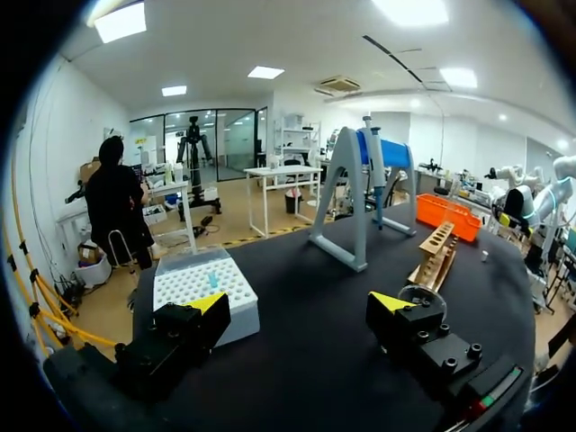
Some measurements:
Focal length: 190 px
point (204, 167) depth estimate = 5.0 meters.
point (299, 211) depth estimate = 3.0 meters.
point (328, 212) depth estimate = 3.0 meters.
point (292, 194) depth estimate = 2.8 meters.
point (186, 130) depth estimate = 4.3 meters.
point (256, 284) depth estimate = 0.3 meters.
